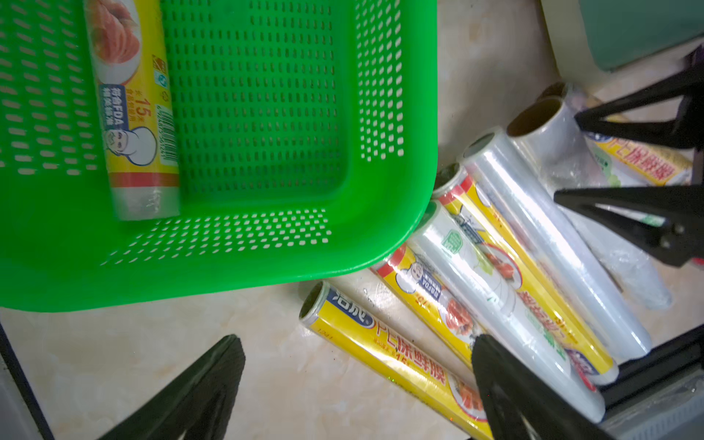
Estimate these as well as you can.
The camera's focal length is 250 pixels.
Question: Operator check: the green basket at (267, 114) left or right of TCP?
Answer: That's left.

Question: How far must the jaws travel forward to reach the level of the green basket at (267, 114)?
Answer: Roughly 16.6 centimeters ahead of the tips.

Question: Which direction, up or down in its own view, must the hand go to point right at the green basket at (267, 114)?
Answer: The gripper should go up.

